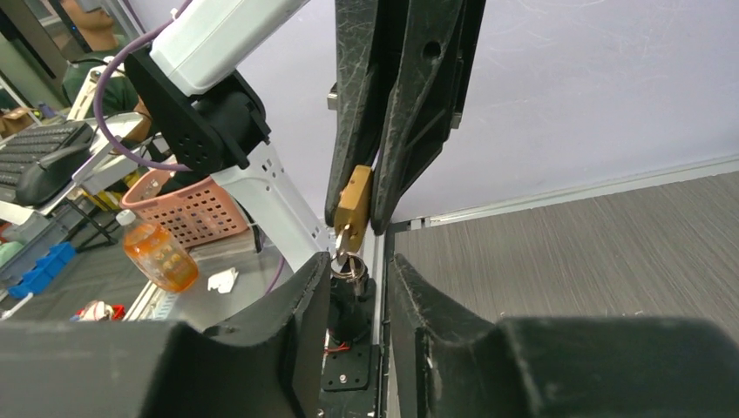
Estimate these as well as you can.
Prompt: the depth at the spot at pixel (495, 382)?
Response: around 3.6 cm

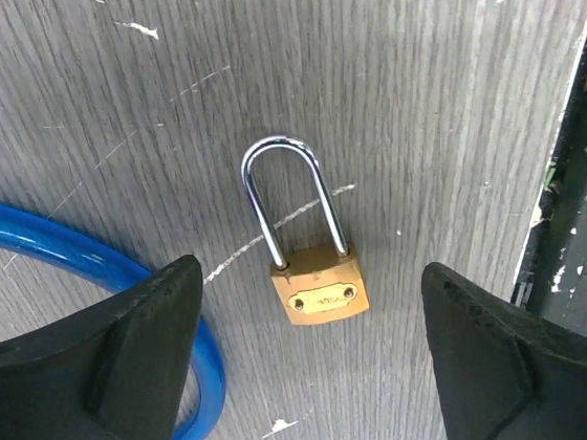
Prompt: the depth at the spot at pixel (457, 194)?
Response: around 14.5 cm

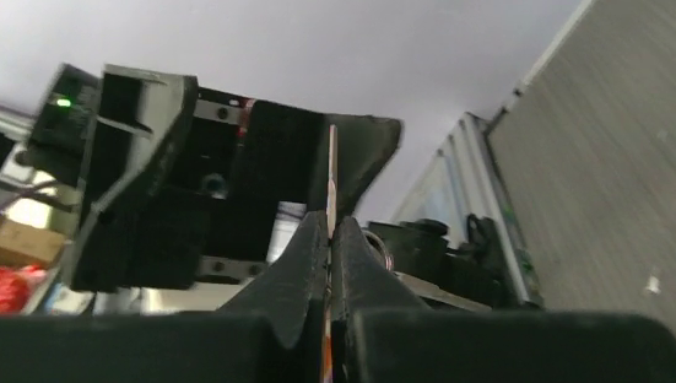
Prompt: the depth at the spot at pixel (350, 127)?
Response: around 24.6 cm

